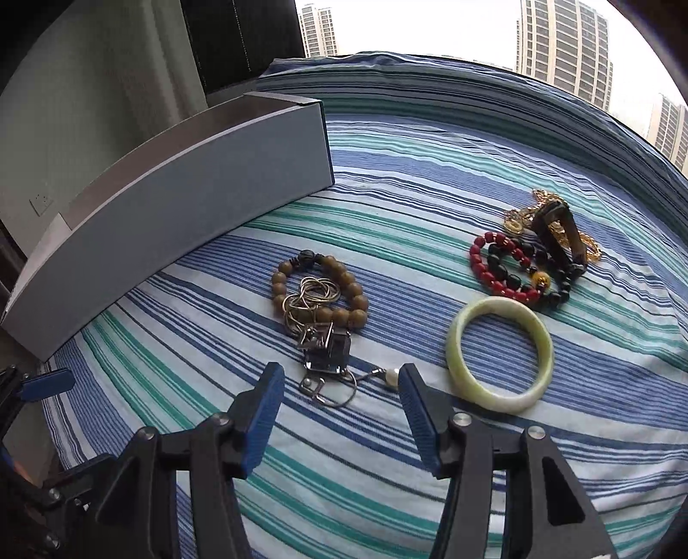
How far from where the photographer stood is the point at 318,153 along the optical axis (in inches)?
9.33

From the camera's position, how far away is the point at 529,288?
156 millimetres

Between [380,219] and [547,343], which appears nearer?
[547,343]

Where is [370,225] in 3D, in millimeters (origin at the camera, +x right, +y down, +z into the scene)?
(26, -62, 226)

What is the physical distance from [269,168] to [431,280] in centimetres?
17.8

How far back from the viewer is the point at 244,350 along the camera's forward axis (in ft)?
0.55

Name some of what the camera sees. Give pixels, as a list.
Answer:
- wooden bead bracelet [320, 293]

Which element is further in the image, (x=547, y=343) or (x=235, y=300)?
(x=235, y=300)

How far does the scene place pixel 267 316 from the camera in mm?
182

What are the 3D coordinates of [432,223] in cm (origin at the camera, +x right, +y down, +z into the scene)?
(8.2, -6.5, 22.0)

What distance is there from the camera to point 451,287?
7.01 inches

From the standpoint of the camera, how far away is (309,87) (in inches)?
18.09

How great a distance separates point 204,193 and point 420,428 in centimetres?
24.3

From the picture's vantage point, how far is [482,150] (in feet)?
1.02

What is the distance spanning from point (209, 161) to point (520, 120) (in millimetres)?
508

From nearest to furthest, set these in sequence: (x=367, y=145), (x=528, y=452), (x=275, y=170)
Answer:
1. (x=528, y=452)
2. (x=275, y=170)
3. (x=367, y=145)

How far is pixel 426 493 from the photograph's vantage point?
103 millimetres

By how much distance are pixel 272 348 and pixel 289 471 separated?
7.9cm
